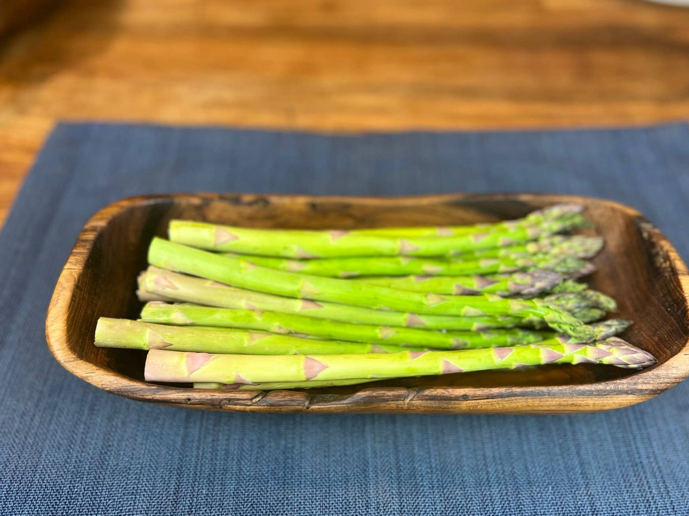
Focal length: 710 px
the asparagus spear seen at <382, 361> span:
8.1 in.
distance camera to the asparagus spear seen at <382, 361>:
11.4 in.
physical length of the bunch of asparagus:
8.8 in.
